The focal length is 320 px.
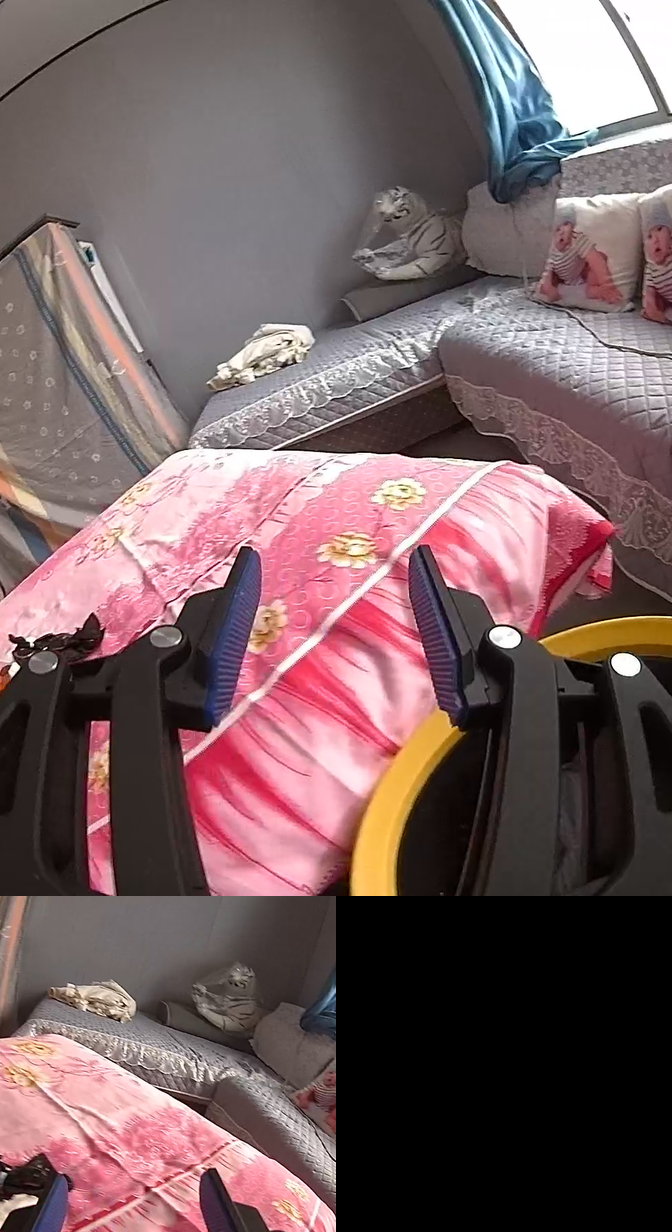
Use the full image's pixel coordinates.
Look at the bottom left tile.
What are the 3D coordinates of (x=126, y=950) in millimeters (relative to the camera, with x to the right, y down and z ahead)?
(-274, -812, 2176)

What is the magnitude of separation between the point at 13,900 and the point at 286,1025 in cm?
189.8

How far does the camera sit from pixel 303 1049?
191.9 cm

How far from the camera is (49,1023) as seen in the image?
1.309 meters

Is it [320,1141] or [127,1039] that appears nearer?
[320,1141]

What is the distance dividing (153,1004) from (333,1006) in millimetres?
1283

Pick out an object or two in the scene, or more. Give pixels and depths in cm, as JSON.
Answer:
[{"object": "pink floral cloth", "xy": [133, 1121], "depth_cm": 49.8}]

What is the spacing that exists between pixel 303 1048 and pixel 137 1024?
105.5cm

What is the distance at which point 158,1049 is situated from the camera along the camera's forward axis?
1490 millimetres

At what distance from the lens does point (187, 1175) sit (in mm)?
406

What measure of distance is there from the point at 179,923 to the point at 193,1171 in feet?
7.017

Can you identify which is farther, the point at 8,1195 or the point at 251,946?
the point at 251,946

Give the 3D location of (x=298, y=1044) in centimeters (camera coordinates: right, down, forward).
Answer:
(85.4, -14.2, 197.7)

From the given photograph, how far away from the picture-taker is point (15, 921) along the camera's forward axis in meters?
1.508

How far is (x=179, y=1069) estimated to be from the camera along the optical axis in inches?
58.61

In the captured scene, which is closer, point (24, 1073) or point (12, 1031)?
point (24, 1073)

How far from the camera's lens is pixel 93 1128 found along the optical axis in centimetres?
44.1

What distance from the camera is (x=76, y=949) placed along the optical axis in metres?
2.068
